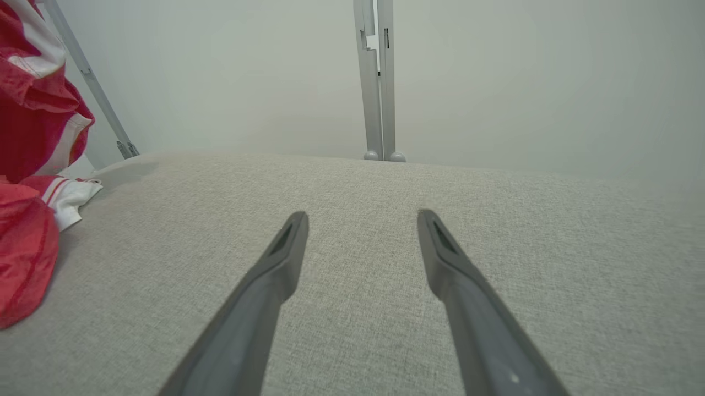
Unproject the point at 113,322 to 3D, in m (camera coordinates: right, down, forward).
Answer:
(-0.164, 0.087, 0.183)

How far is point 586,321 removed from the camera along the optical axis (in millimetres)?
146

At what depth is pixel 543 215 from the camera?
22.5cm

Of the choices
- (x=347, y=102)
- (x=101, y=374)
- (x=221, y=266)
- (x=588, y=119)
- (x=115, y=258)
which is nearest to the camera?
(x=101, y=374)

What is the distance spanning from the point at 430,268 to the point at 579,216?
0.698 feet

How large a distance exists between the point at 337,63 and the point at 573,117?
475mm

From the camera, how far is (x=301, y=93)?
0.664 m

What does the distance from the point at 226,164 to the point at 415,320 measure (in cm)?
35.5

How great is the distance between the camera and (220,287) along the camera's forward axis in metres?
0.197

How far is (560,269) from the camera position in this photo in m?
0.177

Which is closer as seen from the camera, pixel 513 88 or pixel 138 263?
pixel 138 263

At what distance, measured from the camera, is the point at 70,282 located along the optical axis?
221 mm

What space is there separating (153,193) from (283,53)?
0.445 meters

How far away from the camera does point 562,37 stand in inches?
16.93

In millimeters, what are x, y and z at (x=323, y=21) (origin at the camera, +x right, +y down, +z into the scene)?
(-53, -364, 552)

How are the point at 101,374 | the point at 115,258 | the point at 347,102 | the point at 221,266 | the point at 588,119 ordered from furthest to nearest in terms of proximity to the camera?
the point at 347,102, the point at 588,119, the point at 115,258, the point at 221,266, the point at 101,374

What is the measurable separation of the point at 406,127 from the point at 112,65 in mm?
954

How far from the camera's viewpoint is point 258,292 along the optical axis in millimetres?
71

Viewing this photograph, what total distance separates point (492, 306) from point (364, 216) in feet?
0.598

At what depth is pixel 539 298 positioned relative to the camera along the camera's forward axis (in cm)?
16.1

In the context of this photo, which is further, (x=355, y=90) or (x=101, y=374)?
(x=355, y=90)

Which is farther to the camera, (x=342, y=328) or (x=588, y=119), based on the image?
(x=588, y=119)

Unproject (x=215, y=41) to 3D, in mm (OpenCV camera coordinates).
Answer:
(-334, -391, 666)
